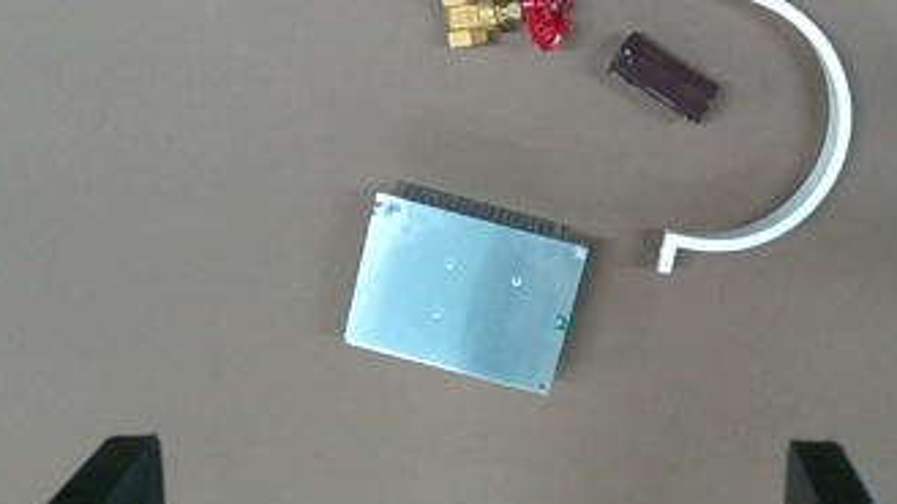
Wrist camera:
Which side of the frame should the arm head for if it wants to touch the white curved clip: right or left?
right

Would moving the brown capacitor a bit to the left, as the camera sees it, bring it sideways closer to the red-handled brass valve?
yes

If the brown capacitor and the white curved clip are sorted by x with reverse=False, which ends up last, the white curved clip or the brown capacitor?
the white curved clip

